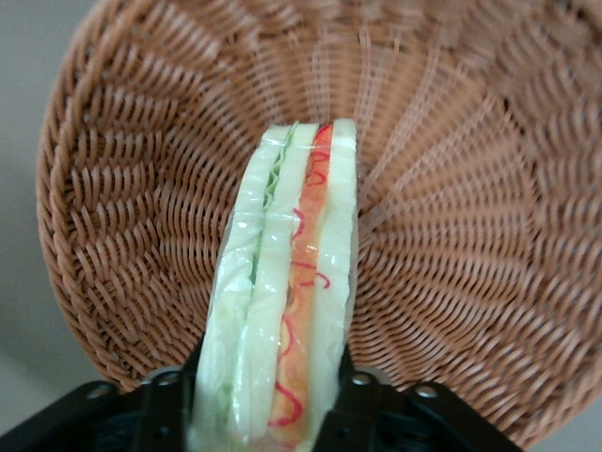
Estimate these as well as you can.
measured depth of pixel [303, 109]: 7.7 in
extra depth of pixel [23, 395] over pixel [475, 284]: 2.9 in
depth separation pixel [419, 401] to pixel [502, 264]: 4.0 in
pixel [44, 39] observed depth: 8.1 in
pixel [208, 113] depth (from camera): 7.8 in
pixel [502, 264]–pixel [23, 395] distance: 14.2 in
